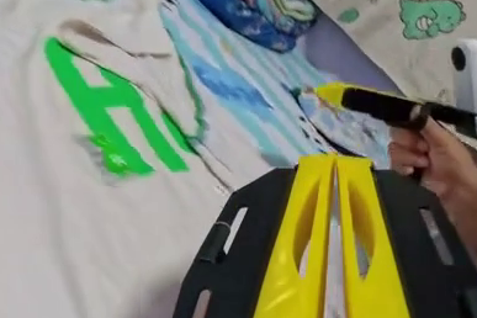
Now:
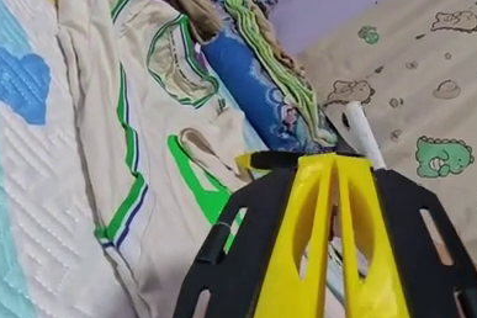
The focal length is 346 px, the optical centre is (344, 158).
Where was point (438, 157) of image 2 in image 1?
[425, 16]
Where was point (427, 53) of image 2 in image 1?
out of view
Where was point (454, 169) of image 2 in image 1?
[444, 28]
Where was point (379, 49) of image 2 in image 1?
out of view
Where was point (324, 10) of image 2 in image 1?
out of view
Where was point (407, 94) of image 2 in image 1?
out of view
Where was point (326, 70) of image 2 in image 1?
out of view
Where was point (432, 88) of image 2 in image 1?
out of view
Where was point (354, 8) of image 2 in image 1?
out of view
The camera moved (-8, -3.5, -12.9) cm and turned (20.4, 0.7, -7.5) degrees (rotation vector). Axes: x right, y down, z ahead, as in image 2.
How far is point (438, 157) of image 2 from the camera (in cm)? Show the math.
In image 1: (425, 16)
Lens distortion: too large to triangulate
Depth: about 165.3 cm
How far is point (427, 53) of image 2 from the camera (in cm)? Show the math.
In image 1: out of view, so can't triangulate
Depth: about 182.9 cm
